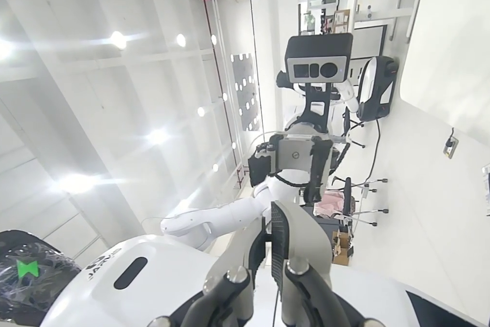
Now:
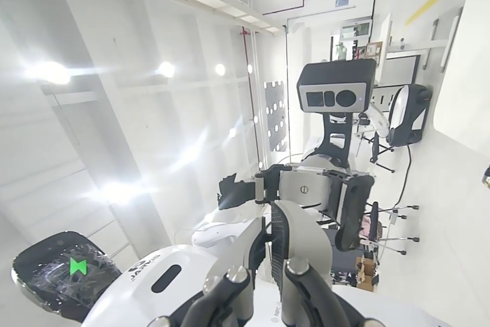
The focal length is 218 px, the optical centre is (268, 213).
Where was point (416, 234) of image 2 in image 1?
[385, 206]
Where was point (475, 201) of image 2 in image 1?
[437, 172]
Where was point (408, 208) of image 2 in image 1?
[378, 182]
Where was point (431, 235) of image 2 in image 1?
[398, 206]
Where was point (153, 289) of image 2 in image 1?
[115, 286]
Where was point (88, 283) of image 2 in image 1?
[43, 286]
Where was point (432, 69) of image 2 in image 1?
[398, 40]
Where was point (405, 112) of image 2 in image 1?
[373, 85]
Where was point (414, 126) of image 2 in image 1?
[382, 100]
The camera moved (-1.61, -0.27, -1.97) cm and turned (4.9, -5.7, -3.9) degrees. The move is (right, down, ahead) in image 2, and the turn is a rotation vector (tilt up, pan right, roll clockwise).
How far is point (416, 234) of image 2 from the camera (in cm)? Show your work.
Same point in image 1: (385, 206)
Lens distortion: small
With the camera's turn undone = (385, 206) rotated by (-4.9, 5.7, 3.9) degrees = (415, 234)
Parallax in x = 415 - 416 = -1 px, too small to triangulate
Depth by eye ≈ 246.1 cm
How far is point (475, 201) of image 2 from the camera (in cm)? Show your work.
Same point in image 1: (437, 172)
Lens distortion: small
With the camera's turn undone = (437, 172) rotated by (-4.9, 5.7, 3.9) degrees = (475, 201)
Parallax in x = 475 - 475 = 0 px, too small to triangulate
Depth by eye ≈ 150.3 cm
